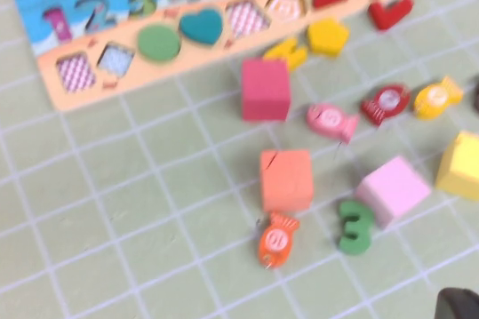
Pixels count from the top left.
The span of the pink block at x=392, y=189 from edge to edge is 4.0 centimeters.
From the viewpoint of this photo, the pink block at x=392, y=189 is 38.2 centimeters away.
The camera is separated from the board at x=86, y=19 by 46.9 centimeters.
